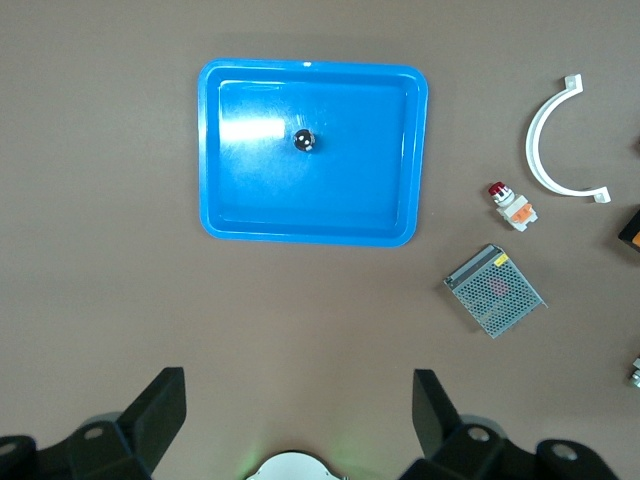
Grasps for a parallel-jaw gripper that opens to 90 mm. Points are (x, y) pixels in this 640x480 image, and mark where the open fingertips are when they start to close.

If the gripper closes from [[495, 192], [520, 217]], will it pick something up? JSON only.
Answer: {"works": false, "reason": "too_narrow"}

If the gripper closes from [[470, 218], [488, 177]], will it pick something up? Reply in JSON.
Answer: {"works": false, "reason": "slips"}

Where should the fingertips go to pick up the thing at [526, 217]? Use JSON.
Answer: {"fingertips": [[493, 218], [522, 191]]}

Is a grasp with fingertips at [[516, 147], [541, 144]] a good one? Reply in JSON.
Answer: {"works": true}

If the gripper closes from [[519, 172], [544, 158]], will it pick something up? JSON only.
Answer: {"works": true}

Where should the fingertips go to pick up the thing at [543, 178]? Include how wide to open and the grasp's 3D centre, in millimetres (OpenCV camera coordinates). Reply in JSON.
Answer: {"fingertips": [[513, 169], [552, 163]], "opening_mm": 59, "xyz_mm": [322, -120, 592]}

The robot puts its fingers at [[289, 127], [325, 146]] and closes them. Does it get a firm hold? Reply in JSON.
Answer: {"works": true}

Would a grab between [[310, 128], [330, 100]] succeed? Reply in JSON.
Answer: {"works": false, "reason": "finger_hits_object"}

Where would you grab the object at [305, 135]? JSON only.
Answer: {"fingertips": [[294, 154], [315, 128]]}

